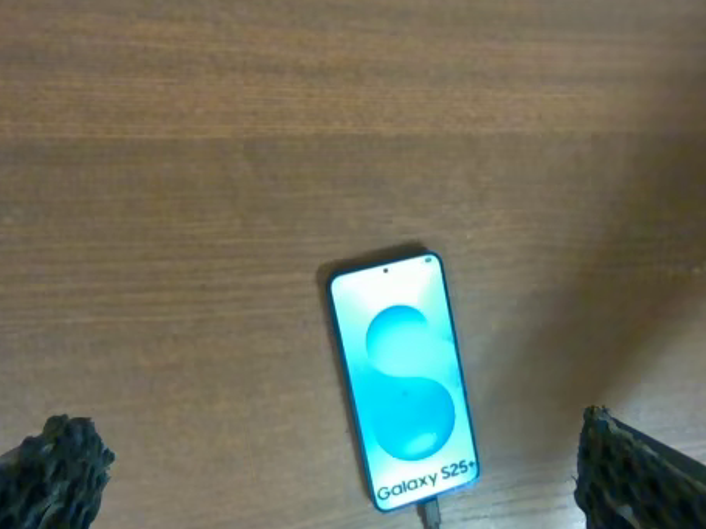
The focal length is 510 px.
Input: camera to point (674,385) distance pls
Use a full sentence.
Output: Point (674,385) sits 38.6 cm from the camera.
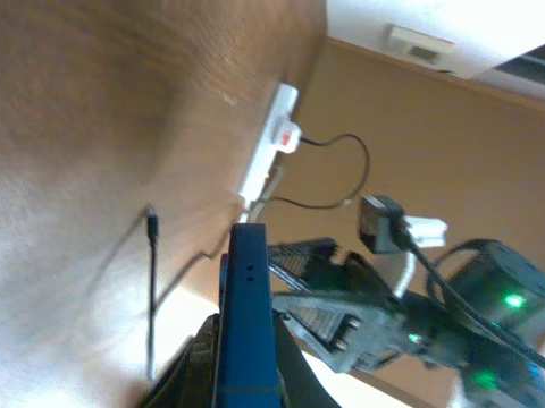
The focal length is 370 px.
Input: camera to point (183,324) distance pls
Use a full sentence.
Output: Point (183,324) sits 62.7 cm from the camera.
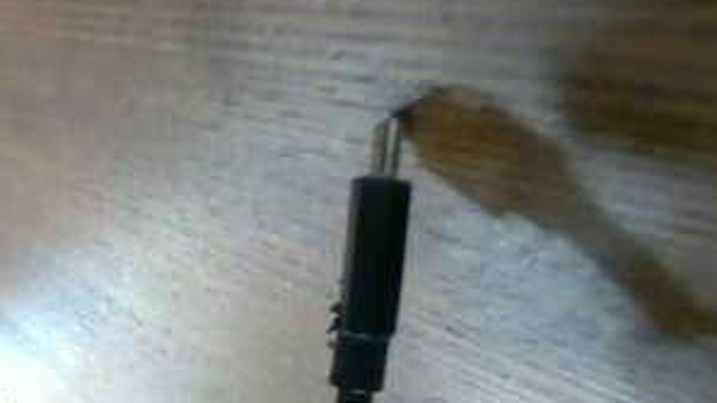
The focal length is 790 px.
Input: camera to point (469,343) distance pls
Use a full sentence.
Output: Point (469,343) sits 11.1 cm from the camera.
